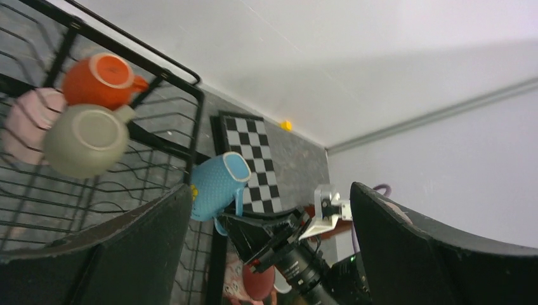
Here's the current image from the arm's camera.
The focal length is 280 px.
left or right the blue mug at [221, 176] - Left.
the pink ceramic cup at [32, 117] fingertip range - 31.9 centimeters.
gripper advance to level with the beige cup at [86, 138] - 8.3 centimeters.
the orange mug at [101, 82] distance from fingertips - 21.7 centimeters.
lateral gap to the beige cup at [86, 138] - 16.2 centimeters left.
